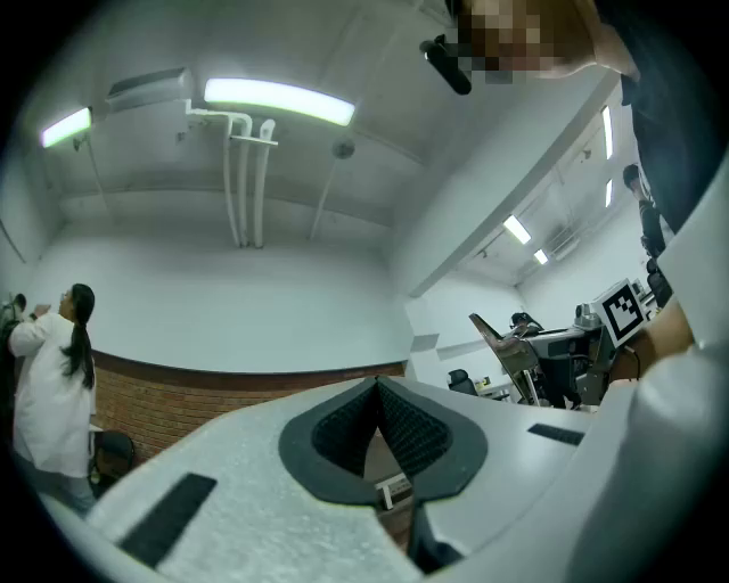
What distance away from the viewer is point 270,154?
1.382m

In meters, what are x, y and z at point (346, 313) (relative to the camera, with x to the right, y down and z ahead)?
(-0.259, 0.243, 1.839)

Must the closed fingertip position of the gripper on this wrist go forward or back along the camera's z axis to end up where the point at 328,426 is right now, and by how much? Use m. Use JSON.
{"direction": "back", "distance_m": 0.042}

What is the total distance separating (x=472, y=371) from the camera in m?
2.363

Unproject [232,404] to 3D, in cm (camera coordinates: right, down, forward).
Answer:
(-110.2, 91.0, 100.5)

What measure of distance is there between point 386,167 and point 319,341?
2.115 metres

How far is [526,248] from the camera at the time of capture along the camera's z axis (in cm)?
368.8

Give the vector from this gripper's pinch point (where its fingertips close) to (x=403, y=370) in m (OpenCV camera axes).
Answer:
(0.374, 0.868, 1.759)

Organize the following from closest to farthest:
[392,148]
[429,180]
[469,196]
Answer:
[469,196], [392,148], [429,180]

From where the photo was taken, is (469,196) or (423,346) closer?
(469,196)

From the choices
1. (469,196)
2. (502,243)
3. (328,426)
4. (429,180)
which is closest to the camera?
(328,426)

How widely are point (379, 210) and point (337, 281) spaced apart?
124.1 centimetres

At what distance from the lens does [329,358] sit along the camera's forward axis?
1.491 meters

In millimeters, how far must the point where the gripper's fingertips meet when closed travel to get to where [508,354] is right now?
219

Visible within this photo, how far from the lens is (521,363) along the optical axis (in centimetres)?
18.8

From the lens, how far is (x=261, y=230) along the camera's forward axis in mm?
1622

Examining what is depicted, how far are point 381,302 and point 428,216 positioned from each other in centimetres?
118.3

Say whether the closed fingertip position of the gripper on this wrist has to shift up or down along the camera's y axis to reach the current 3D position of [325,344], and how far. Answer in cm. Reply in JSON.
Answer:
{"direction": "down", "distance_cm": 44.6}

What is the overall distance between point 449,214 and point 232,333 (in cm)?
233.4

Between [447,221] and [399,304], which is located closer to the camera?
[447,221]

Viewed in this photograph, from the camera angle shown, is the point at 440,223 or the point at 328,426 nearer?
the point at 328,426

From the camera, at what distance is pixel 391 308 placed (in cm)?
217.1

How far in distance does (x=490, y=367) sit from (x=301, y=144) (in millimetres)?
4291

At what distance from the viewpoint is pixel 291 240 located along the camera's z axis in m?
2.051

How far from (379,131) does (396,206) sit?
1.043 meters

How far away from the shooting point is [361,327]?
1.828 m

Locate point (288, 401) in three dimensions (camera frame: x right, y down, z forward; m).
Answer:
(-0.046, 0.062, 0.082)
